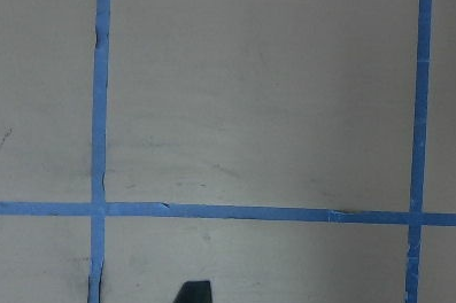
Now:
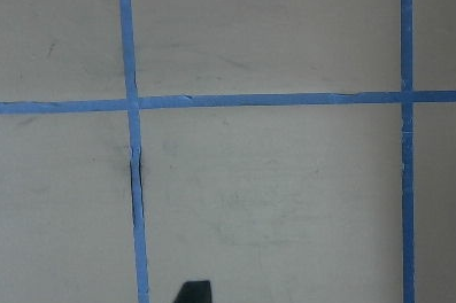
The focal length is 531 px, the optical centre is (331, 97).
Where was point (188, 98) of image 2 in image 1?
[166, 206]
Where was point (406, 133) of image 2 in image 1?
[411, 259]
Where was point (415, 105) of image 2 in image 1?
[423, 227]
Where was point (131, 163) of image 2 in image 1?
[90, 279]
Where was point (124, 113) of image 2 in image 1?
[87, 219]
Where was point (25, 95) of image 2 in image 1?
out of view
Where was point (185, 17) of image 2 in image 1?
[169, 114]
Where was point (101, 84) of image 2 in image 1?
[62, 184]
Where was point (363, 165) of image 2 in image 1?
[361, 293]
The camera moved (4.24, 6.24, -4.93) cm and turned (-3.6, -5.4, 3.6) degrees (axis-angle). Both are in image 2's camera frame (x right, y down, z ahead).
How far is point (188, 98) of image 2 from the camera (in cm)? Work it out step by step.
Same point in image 1: (166, 206)
Lens distortion: small
Corrected for the turn = (166, 206) rotated by (3.6, 5.4, -3.6) degrees = (227, 178)
Parallax in y = 178 - 98 = 80 px
Pixels from centre = 178 - 97 = 81 px
Depth = (focal length * move down - pixels from centre * move ahead) / parallax = (531 * 6.24 - 81 * (-4.93)) / 80 = (3313.44 - (-399.33)) / 80 = 3712.77 / 80 = 46.4 cm
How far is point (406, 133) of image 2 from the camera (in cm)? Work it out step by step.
Same point in image 1: (411, 259)
Lens distortion: small
Corrected for the turn = (411, 259) rotated by (3.6, 5.4, -3.6) degrees = (470, 219)
Parallax in y = 219 - 133 = 86 px
Pixels from centre = 219 - 97 = 122 px
Depth = (focal length * move down - pixels from centre * move ahead) / parallax = (531 * 6.24 - 122 * (-4.93)) / 86 = (3313.44 - (-601.46)) / 86 = 3914.9 / 86 = 45.5 cm
